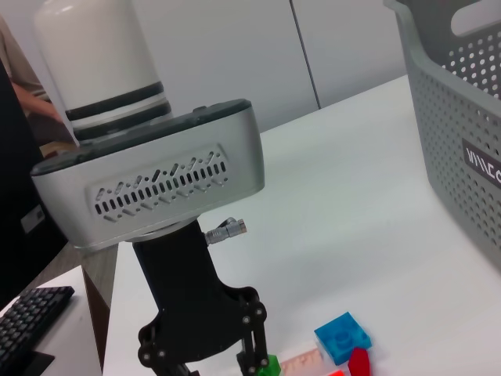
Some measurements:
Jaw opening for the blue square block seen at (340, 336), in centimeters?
3
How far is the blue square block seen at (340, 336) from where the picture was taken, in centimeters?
36
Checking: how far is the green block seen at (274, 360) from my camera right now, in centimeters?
36
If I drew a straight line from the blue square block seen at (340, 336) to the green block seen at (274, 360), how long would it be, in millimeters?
53
